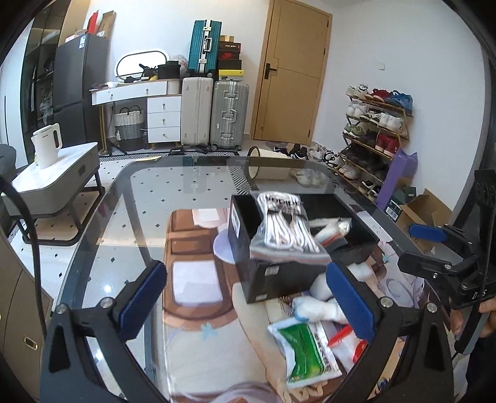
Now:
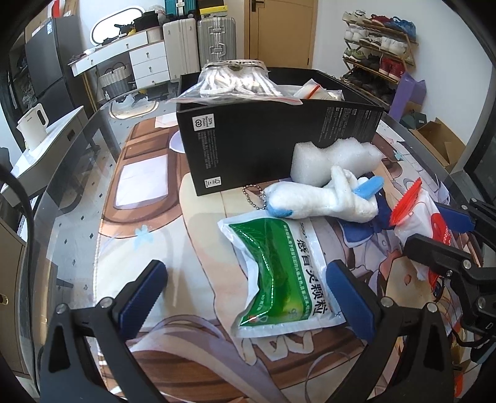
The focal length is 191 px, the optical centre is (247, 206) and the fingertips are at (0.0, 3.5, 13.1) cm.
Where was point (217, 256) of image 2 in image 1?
[266, 346]
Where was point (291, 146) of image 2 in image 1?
[314, 275]
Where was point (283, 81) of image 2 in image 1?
[310, 214]
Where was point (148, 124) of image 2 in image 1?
[186, 217]
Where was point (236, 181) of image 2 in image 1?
[275, 295]
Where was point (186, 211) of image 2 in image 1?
[240, 315]
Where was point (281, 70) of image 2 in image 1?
[307, 196]
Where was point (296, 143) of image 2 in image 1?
[319, 274]
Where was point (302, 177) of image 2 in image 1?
[318, 295]
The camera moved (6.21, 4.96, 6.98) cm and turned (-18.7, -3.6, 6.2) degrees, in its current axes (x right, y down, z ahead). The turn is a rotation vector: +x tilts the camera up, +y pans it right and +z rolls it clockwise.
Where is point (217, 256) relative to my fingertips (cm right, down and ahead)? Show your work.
Same point in image 1: (266, 346)
Lens distortion: too large to triangulate
Depth ≈ 12.2 cm
Right of the camera = (x − centre x) × depth ÷ focal length = (217 − 247) × 12.2 ÷ 191 = -1.9 cm
Down from the camera = (y − centre y) × depth ÷ focal length = (256 − 206) × 12.2 ÷ 191 = 3.2 cm
From the fingertips = (right, down, depth) − fingertips = (-1.9, 3.2, 12.2) − (0.0, 3.5, 13.1) = (-1.9, -0.3, -0.9) cm
Between the fingers? yes
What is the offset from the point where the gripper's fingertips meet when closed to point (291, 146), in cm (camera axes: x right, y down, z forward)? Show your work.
Same point in image 1: (314, 275)
Lens distortion: too large to triangulate
Depth ≈ 13.8 cm
Right of the camera ≈ 3.4 cm
Down from the camera ≈ -4.5 cm
From the fingertips = (right, down, depth) − fingertips = (3.4, -4.5, 13.8) − (0.0, 3.5, 13.1) = (3.4, -8.0, 0.7) cm
Between the fingers? no
